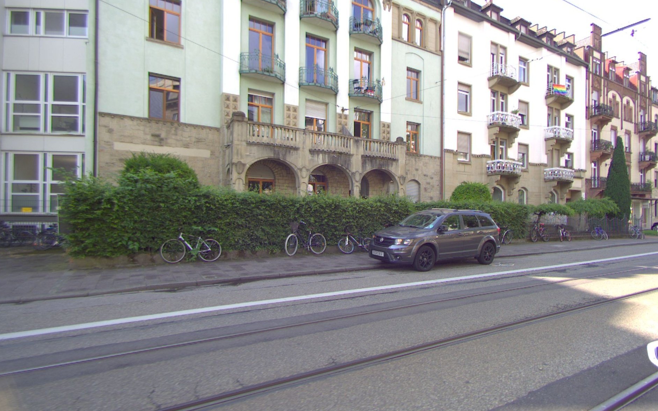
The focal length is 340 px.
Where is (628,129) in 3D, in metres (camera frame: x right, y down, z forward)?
(34.59, -8.44, 39.37)

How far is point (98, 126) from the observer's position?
14.1m

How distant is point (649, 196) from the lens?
4244 cm

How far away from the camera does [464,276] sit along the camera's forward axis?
834 centimetres

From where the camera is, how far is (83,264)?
8894 millimetres

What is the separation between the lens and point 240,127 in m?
15.1

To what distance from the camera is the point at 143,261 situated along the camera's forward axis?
9.45 metres

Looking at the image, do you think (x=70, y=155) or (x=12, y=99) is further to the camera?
(x=70, y=155)

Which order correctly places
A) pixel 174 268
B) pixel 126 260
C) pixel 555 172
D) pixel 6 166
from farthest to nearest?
pixel 555 172
pixel 6 166
pixel 126 260
pixel 174 268

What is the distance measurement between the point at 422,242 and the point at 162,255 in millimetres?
7331

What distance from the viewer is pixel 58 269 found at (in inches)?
329

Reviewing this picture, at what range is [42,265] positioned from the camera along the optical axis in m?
9.09

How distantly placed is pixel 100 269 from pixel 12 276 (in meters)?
1.61

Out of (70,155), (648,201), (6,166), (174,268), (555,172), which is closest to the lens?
(174,268)

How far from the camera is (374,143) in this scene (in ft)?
67.8

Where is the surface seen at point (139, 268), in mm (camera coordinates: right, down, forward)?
(-4728, 1516, 8568)

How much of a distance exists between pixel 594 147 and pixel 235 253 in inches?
1495

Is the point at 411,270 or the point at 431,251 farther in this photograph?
the point at 431,251

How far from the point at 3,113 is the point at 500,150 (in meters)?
31.4

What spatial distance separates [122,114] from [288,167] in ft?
24.9

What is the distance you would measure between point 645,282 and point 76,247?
13.6m

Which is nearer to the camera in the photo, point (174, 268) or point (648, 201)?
point (174, 268)

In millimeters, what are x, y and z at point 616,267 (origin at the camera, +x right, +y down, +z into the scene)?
(8062, 1682, 9522)
